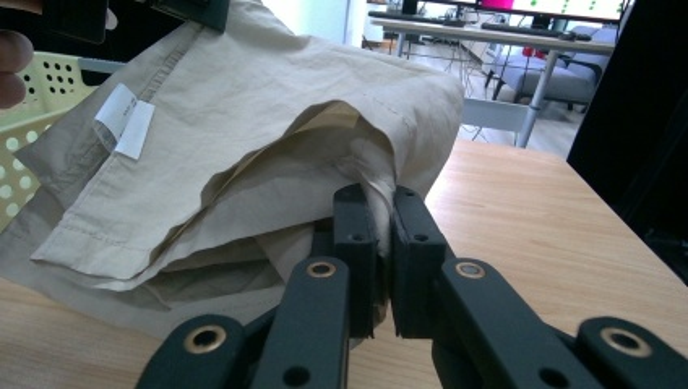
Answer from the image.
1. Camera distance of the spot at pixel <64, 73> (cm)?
Approx. 45cm.
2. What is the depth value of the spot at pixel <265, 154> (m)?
Approx. 0.12m.
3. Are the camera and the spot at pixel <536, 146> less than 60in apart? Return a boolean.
False
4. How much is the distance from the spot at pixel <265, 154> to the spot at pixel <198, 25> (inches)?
Approx. 6in.
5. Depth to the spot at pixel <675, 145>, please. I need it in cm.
Approx. 115cm.
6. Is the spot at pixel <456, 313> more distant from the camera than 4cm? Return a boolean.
True
